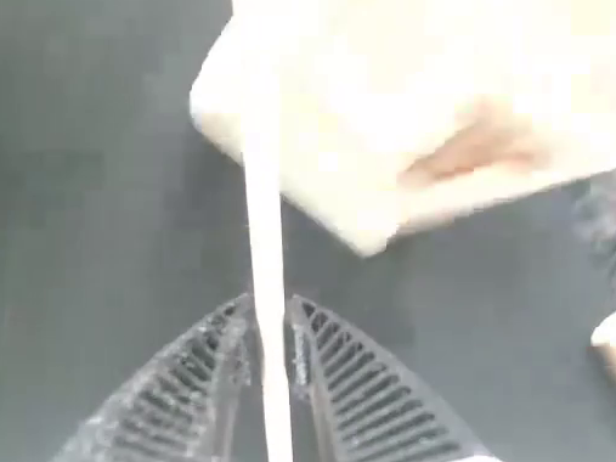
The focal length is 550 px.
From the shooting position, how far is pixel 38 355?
24.3 cm

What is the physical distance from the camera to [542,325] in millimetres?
424

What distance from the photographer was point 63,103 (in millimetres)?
281

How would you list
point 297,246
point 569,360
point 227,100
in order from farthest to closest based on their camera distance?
point 569,360 > point 297,246 > point 227,100

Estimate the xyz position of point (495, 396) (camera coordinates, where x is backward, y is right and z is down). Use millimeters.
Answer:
(-375, 128, 113)

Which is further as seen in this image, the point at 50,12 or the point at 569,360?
the point at 569,360

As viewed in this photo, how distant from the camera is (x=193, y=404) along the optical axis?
96 mm

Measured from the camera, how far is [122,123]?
29.4 cm

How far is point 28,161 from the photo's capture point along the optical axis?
0.867 feet

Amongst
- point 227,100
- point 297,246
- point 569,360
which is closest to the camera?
point 227,100

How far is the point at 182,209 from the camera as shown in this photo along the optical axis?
29.7 centimetres

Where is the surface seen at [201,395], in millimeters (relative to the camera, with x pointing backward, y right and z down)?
(-98, -19, 29)

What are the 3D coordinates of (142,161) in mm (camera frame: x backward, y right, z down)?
(-294, -87, -37)

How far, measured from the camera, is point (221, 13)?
349 millimetres

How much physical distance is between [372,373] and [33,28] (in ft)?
0.88

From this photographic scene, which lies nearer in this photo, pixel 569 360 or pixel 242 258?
pixel 242 258

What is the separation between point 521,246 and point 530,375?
10.1cm

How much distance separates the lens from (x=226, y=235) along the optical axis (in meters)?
0.31

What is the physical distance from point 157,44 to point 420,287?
223 mm

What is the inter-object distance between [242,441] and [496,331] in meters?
0.21

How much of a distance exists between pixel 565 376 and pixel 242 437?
271 mm

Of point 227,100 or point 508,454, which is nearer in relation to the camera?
point 227,100

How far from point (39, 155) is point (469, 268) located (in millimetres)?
287
